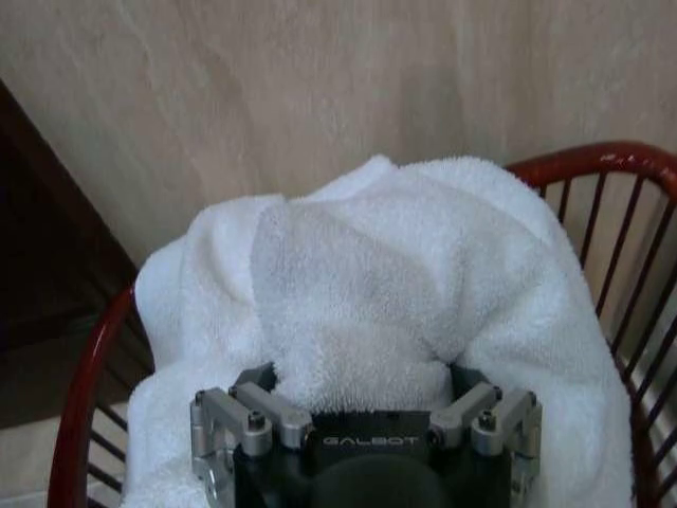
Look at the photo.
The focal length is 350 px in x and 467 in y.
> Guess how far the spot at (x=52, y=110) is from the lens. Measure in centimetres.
26
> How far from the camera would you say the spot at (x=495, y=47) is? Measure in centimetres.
25
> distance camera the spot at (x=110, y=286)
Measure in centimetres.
34
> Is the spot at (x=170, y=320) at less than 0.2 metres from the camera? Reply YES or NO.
NO
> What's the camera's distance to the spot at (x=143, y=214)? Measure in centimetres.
32
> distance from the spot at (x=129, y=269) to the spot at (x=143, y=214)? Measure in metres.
0.05
